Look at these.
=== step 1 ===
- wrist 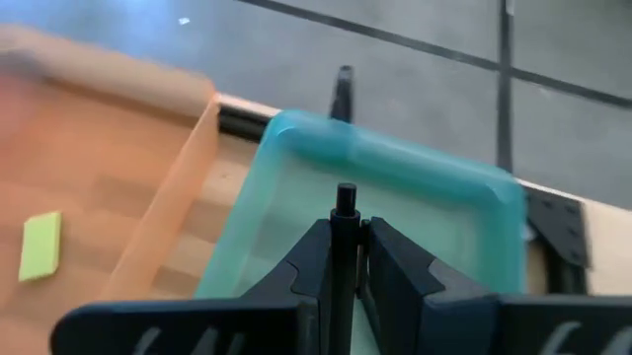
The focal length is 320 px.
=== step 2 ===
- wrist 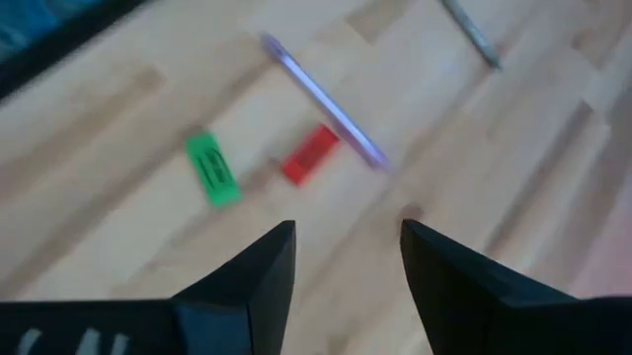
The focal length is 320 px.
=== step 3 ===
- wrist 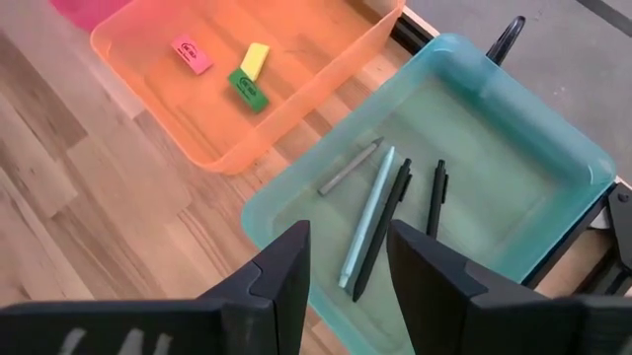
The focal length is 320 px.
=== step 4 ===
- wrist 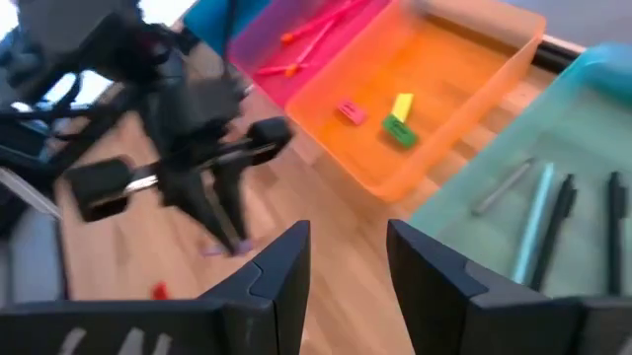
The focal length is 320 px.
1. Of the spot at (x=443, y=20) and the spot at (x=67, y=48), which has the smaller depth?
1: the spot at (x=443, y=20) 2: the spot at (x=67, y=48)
2
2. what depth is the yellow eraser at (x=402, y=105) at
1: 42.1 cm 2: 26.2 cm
1
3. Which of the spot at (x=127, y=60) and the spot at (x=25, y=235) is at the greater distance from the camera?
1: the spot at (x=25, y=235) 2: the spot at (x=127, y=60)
1
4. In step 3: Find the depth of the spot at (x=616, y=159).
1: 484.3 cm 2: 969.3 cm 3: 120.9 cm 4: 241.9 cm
3
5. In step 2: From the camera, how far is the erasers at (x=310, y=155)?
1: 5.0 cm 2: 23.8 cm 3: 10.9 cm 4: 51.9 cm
2
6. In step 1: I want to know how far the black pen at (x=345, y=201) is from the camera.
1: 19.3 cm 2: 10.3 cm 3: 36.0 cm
2
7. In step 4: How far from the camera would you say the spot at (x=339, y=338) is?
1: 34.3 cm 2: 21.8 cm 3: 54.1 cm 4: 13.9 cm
1
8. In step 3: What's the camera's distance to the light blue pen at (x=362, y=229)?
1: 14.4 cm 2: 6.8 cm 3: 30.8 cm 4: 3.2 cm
3
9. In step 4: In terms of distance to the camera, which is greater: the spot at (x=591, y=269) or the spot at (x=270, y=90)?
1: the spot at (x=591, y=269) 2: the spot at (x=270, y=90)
2
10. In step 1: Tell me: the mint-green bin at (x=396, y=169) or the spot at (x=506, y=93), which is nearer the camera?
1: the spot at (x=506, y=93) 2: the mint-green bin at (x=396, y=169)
2
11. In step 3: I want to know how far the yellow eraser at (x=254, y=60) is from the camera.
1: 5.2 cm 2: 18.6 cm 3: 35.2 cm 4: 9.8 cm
3
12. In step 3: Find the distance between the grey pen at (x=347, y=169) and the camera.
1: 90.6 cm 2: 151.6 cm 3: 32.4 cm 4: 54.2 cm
3
